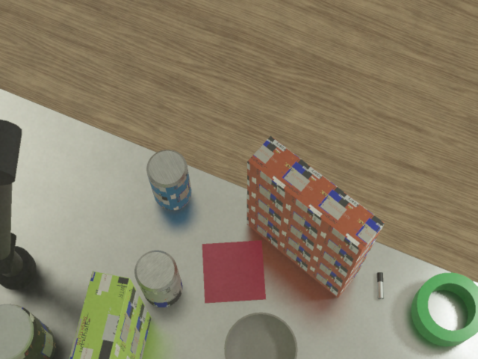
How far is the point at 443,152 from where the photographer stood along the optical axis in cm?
225.3

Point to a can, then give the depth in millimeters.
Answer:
(169,179), 1281 millimeters

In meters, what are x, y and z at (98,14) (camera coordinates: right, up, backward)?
(-0.425, 0.498, -2.420)

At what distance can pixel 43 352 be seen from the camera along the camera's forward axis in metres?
1.239

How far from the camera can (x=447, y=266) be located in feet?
7.007

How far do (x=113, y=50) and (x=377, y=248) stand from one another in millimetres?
1281

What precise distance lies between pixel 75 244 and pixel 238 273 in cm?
28.5

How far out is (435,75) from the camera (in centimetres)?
233.9

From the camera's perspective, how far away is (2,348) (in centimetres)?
116.0

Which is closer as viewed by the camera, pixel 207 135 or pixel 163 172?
pixel 163 172

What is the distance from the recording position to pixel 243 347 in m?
1.302

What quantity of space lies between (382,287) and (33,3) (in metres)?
1.573

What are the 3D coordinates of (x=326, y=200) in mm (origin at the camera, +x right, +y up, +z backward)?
(119, -29, -1090)

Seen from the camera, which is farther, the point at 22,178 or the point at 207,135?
the point at 207,135

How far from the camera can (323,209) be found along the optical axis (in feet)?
3.562

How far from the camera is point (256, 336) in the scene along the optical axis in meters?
1.308

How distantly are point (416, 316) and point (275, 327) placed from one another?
0.746ft

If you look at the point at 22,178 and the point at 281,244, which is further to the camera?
the point at 22,178

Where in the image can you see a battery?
(380, 286)
